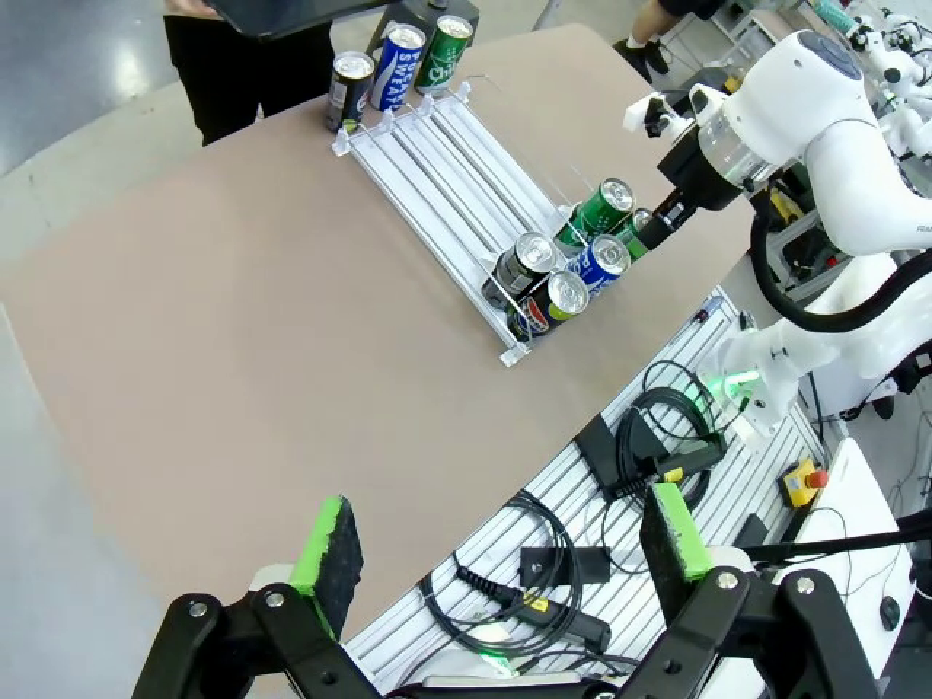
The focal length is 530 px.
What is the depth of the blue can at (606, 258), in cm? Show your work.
Physical span ≈ 6.2 cm
Edge pixels: (583, 278), (623, 244)
Apparent span = √((623 - 583)² + (278 - 244)²) = 52 px
Depth = focal length · physical span / apparent span = 530 · 6.2 / 52 = 63.2 cm
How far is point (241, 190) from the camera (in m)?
0.607
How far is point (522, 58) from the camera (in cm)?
85.8
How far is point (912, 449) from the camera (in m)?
2.422
